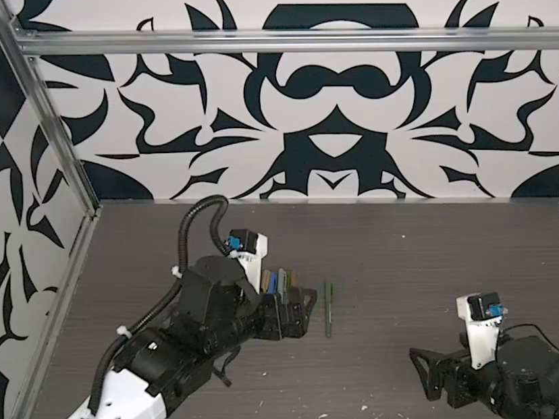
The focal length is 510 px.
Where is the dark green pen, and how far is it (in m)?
(353, 295), 1.074 m
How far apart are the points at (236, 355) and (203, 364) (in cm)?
12.3
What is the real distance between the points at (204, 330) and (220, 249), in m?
0.131
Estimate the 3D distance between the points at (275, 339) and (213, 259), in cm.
14.8
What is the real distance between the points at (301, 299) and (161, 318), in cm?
18.1
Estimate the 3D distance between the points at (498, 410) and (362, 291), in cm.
49.3
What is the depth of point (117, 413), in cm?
48.3
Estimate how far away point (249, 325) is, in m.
0.644
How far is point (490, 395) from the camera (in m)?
0.617
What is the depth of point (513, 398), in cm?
56.6
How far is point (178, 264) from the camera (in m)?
0.558
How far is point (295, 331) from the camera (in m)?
0.675
